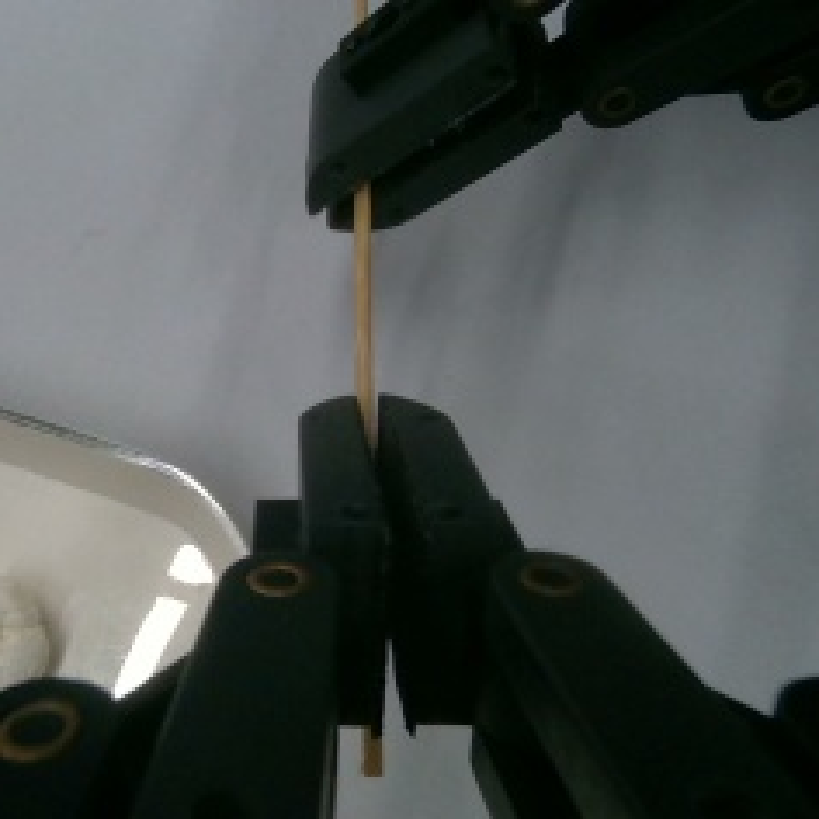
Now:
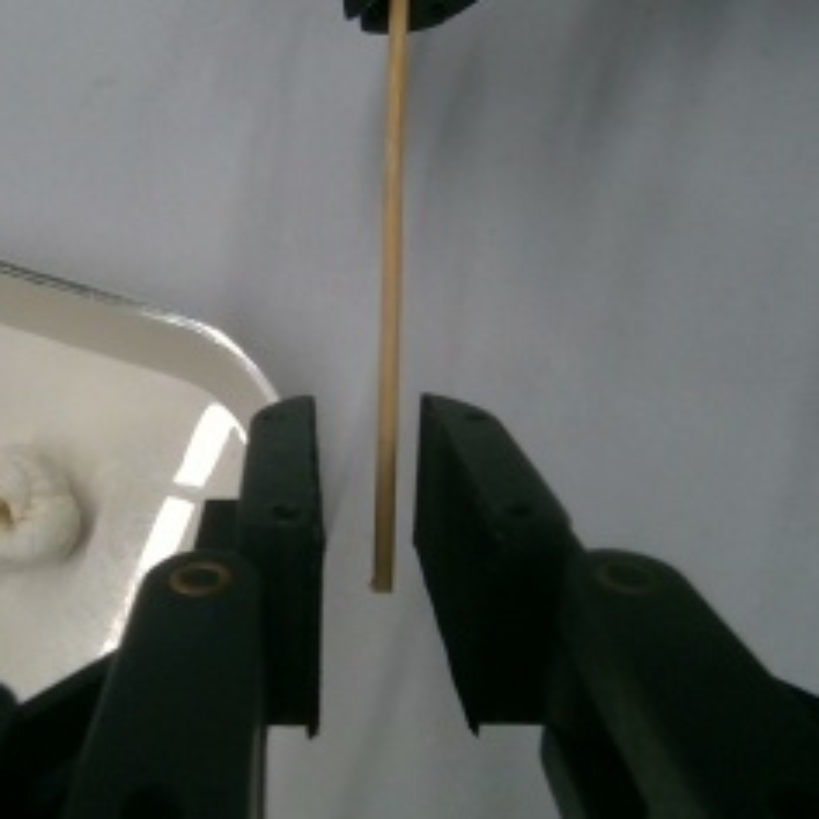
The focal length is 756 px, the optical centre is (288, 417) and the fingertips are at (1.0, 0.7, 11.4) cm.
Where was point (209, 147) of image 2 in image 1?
[187, 297]
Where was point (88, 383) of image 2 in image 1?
[64, 516]
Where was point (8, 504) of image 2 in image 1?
out of view
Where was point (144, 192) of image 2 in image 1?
[124, 337]
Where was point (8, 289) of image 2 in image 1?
out of view
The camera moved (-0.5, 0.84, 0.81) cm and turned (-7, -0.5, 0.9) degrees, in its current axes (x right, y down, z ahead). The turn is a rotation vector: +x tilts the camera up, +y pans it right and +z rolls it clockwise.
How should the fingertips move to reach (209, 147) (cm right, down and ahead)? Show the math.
Same point in image 1: (187, 297)
Lens distortion: small
Without the rotation = (187, 297) rotated by (7, 0.5, -0.9) degrees = (188, 202)
Shift in y = 202 − 147 = 55 px
Pixels from centre = 202 − 417 = -215 px
Depth = (focal length × move down − pixels from centre × move ahead) / shift = (756 × 0.84 − (-215) × 0.81) / 55 = (635.04 − (-174.15)) / 55 = 809.19 / 55 = 14.7 cm
Right of the camera = (x − centre x) × depth / focal length = (209 − 288) × 14.7 / 756 = -1.5 cm
Down from the camera = (y − centre y) × depth / focal length = (147 − 417) × 14.7 / 756 = -5.2 cm
Offset = (right, down, depth) − fingertips = (-1.5, -5.2, 14.7) − (1.0, 0.7, 11.4) = (-2.5, -5.9, 3.3) cm
Would the fingertips close on that exact spot? no
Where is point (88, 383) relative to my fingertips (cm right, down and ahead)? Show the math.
Same point in image 1: (64, 516)
Lens distortion: small
Without the rotation = (64, 516) rotated by (7, 0.5, -0.9) degrees = (74, 426)
Shift in y = 426 − 383 = 43 px
Pixels from centre = 426 − 417 = 9 px
Depth = (focal length × move down − pixels from centre × move ahead) / shift = (756 × 0.84 − 9 × 0.81) / 43 = (635.04 − 7.29) / 43 = 627.75 / 43 = 14.6 cm
Right of the camera = (x − centre x) × depth / focal length = (88 − 288) × 14.6 / 756 = -3.9 cm
Down from the camera = (y − centre y) × depth / focal length = (383 − 417) × 14.6 / 756 = -0.7 cm
Offset = (right, down, depth) − fingertips = (-3.9, -0.7, 14.6) − (1.0, 0.7, 11.4) = (-4.9, -1.4, 3.2) cm
Would the fingertips close on that exact spot? no
